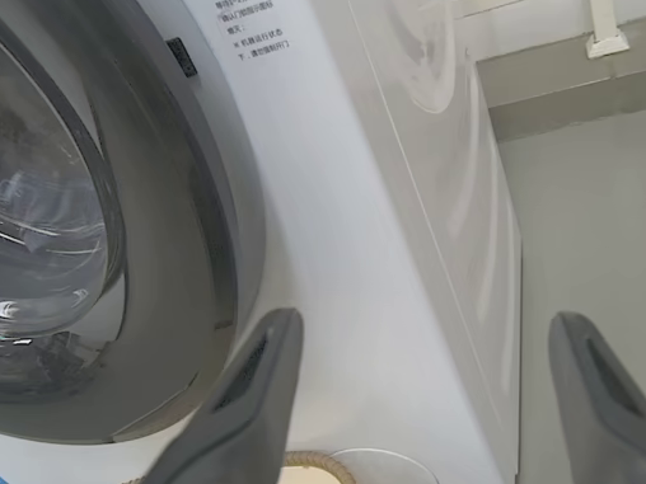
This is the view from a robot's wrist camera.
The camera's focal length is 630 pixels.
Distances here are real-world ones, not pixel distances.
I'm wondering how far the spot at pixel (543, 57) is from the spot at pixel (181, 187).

They're about 909 mm apart.

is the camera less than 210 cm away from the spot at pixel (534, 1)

yes

